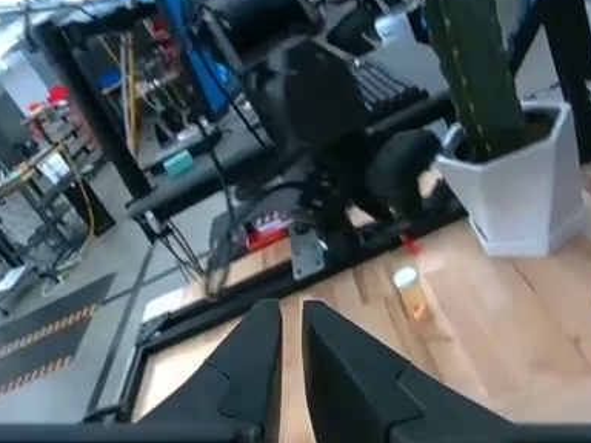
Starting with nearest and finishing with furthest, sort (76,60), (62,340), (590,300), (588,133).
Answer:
(590,300)
(588,133)
(76,60)
(62,340)

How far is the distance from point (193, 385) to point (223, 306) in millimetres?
744

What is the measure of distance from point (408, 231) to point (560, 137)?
9.72 inches

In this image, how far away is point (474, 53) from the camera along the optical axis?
50.5cm

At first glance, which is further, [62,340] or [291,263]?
[62,340]

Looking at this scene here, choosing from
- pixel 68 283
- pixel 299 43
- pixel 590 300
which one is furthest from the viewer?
pixel 68 283

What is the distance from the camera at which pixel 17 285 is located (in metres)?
3.953

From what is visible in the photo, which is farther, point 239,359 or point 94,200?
point 94,200

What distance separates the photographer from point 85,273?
3740 mm

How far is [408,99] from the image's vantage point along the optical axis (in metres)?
0.988

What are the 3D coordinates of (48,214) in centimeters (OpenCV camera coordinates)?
(-216.4, -6.1, 415.8)

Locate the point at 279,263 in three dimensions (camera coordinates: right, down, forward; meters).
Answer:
(-0.029, 0.070, 0.818)

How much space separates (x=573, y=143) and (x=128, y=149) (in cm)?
80.7

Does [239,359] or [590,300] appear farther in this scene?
[590,300]

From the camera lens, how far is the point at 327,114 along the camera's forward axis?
1.249 feet

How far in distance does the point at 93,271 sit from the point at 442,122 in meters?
3.301

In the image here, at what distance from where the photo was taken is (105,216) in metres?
4.303

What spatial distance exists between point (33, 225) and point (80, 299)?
1329 millimetres

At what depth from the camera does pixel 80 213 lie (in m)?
4.343

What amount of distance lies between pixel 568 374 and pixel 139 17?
1039mm

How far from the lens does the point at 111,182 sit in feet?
14.839

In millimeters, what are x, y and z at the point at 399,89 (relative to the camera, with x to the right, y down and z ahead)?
(199, -257, 1007)

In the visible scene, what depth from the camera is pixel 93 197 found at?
4.315 metres
